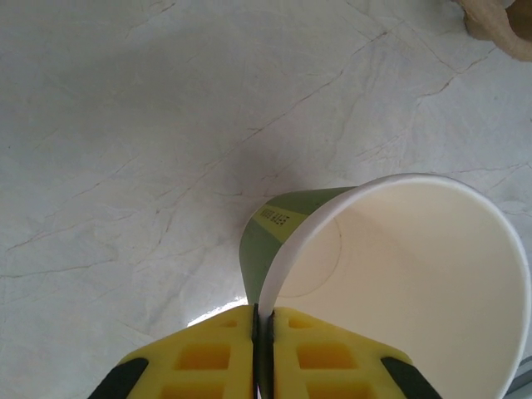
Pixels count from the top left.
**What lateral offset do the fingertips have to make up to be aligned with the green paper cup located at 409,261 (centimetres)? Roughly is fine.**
Roughly 6 centimetres to the right.

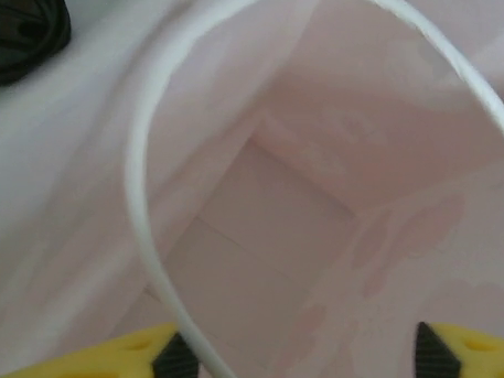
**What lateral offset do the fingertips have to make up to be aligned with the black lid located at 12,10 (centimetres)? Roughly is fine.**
Roughly 20 centimetres to the left.

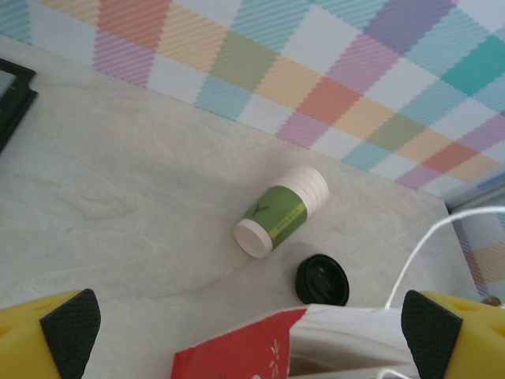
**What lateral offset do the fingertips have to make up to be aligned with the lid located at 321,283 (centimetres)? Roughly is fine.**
Roughly 12 centimetres to the right.

